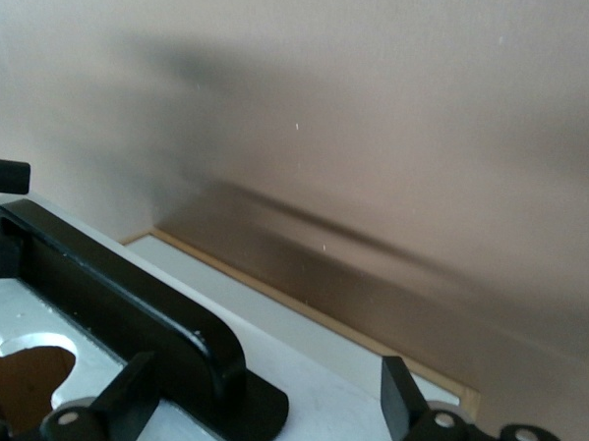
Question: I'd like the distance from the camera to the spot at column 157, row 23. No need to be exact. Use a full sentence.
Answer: The photo places the spot at column 157, row 23 at a depth of 0.30 m.

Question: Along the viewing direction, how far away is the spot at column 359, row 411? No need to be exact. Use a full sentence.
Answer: The photo places the spot at column 359, row 411 at a depth of 0.15 m.

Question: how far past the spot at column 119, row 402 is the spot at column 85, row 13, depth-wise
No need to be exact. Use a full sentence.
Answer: The spot at column 85, row 13 is more remote from the camera than the spot at column 119, row 402 by 0.23 m.

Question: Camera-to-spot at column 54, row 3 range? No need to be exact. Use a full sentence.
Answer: The photo places the spot at column 54, row 3 at a depth of 0.36 m.

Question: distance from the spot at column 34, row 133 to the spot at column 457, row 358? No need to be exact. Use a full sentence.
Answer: The segment joining the spot at column 34, row 133 and the spot at column 457, row 358 has a length of 0.54 m.

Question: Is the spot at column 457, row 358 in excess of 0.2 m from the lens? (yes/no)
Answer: yes

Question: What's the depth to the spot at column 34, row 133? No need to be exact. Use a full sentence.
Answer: The distance from the camera to the spot at column 34, row 133 is 0.49 m.

